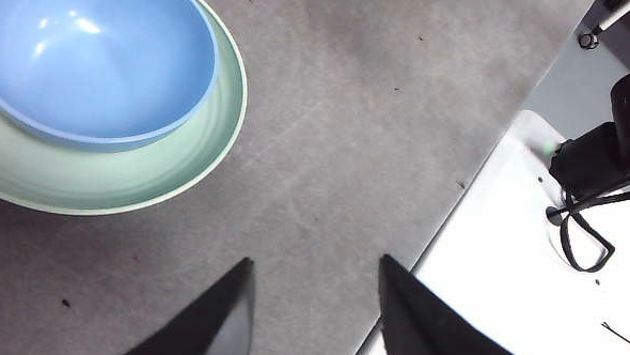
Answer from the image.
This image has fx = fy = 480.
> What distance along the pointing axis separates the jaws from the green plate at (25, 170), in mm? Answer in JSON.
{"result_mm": 126}
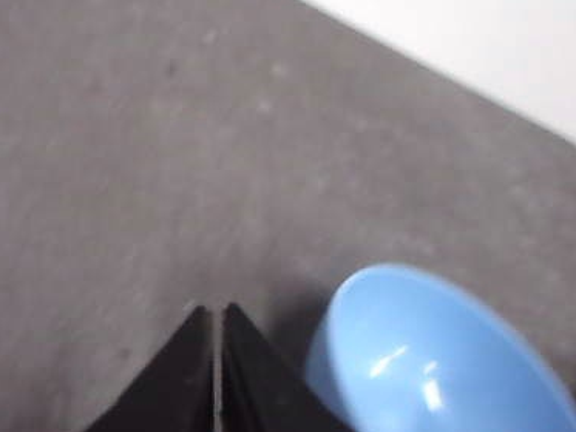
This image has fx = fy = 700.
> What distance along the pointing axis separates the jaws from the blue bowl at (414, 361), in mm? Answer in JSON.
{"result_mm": 183}
